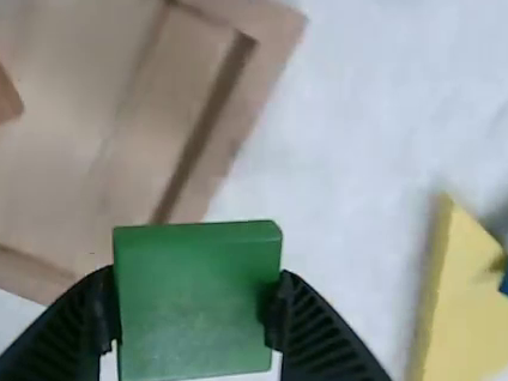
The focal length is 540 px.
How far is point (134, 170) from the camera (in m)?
0.167
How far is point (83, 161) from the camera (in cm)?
16.6
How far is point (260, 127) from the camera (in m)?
0.159
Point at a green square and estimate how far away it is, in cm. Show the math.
Pixel: (194, 282)
Edges: (120, 305), (266, 299)
Size in pixels = sqrt((266 - 120)^2 + (305 - 299)^2) = 146 px
Actual size ≈ 3.4 cm
Depth = focal length * actual size / size in pixels = 540 * 3.4 / 146 = 12.6 cm
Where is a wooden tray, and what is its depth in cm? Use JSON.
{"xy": [144, 60], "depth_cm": 14.9}
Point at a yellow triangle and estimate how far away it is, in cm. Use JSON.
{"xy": [473, 330], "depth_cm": 18.5}
